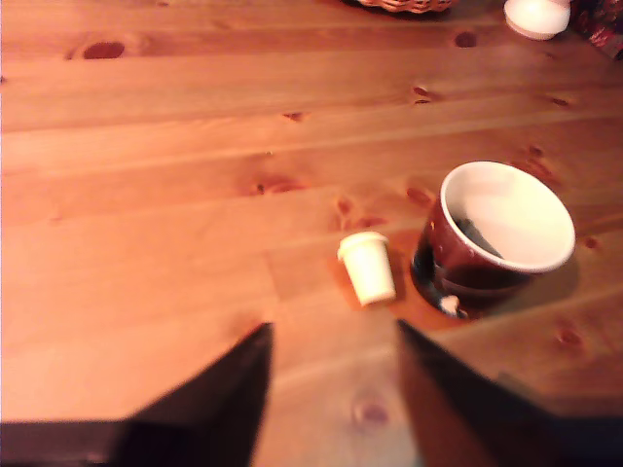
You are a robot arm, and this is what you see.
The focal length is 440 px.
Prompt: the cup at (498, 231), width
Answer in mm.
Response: about 104 mm

